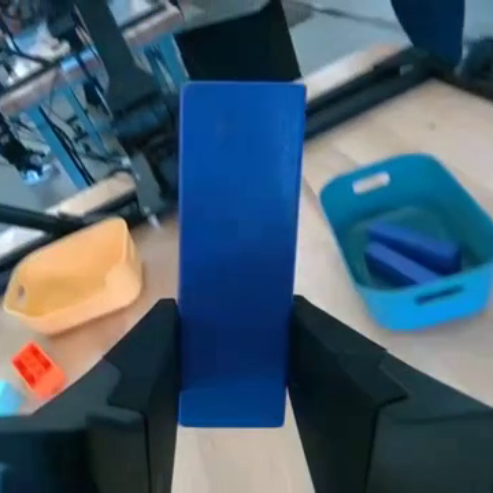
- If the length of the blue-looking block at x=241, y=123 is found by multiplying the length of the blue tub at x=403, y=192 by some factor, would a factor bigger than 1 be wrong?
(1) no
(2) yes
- (2) yes
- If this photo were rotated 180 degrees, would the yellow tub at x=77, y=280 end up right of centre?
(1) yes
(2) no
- (1) yes
